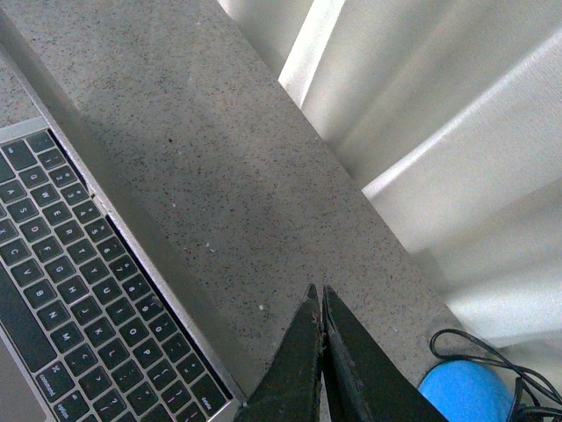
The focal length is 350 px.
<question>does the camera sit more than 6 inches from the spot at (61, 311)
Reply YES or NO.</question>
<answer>YES.</answer>
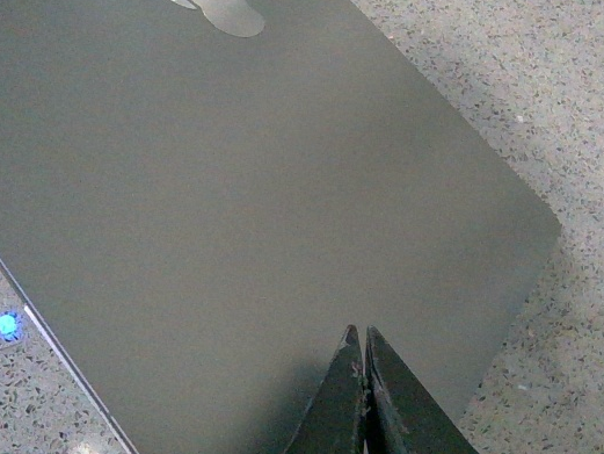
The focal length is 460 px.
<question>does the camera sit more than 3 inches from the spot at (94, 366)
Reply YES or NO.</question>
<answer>YES.</answer>
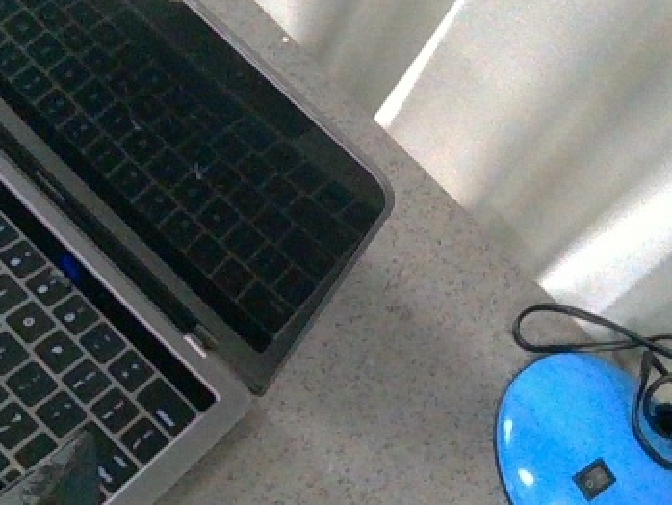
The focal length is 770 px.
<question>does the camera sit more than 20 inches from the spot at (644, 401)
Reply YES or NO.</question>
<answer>NO.</answer>
